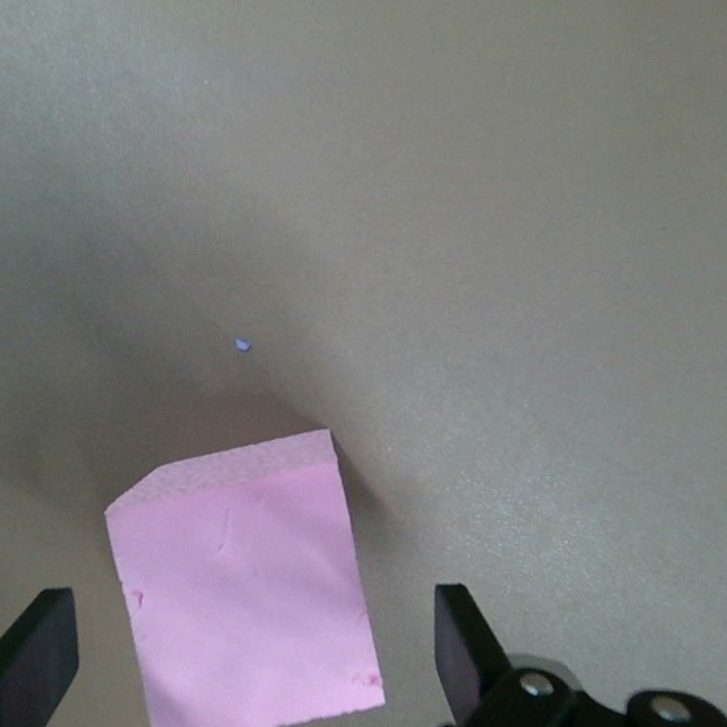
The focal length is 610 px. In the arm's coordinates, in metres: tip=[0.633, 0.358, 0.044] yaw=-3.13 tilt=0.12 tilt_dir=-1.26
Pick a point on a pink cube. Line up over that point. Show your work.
Pink cube: pixel (246, 611)
Going straight down, the gripper lands at: (256, 593)
Error right in the image ≈ -0.001 m
Error up in the image ≈ 0.000 m
Image right, in the arm's axes = (cos(yaw), sin(yaw)) = (cos(-3.13), sin(-3.13)) = (-1.000, -0.012)
Image up, in the arm's axes = (-sin(yaw), cos(yaw)) = (0.012, -1.000)
Move = error right × image right + error up × image up = -0.001 × (-1.000, -0.012) + 0.000 × (0.012, -1.000) = (0.001, 0.000) m
New position = tip + move = (0.633, 0.358) + (0.001, 0.000) = (0.634, 0.358) m
Distance to move = √(0.001² + 0.000²) = 0.001 m
Lined up before moving (within 0.02 m)? 0.001 < 0.02, so yes
